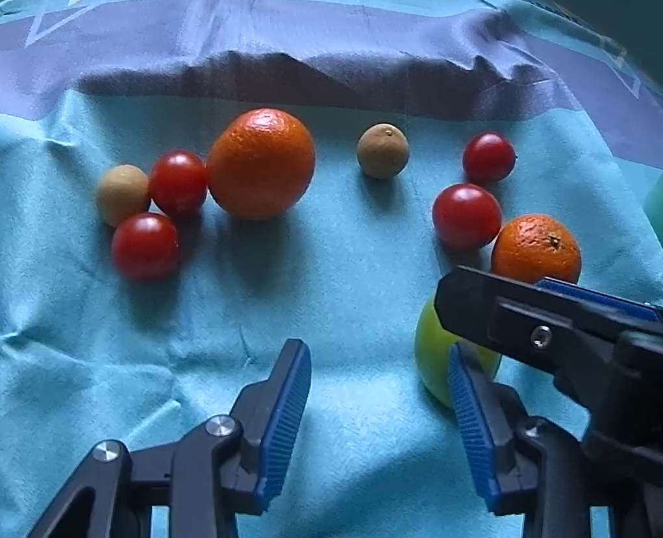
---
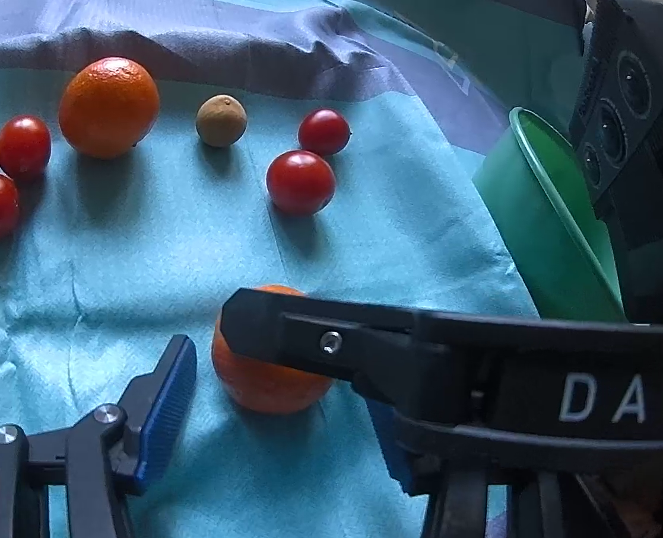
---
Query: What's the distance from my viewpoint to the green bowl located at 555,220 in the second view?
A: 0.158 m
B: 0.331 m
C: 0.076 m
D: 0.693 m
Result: A
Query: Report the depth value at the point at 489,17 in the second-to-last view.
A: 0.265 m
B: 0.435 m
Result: A
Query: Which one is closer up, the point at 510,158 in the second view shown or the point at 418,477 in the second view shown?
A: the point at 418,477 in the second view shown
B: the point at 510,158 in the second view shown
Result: A
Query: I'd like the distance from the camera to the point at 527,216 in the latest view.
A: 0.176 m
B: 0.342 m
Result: A
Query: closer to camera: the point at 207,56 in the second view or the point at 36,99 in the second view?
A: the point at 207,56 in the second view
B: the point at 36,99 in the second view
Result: B
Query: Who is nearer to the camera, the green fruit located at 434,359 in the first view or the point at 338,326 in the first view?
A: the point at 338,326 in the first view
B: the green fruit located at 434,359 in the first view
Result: B
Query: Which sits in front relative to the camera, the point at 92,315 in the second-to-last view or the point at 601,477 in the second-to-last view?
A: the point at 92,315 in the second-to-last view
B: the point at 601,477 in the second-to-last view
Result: B
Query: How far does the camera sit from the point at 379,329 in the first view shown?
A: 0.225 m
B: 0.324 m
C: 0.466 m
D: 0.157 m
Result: D
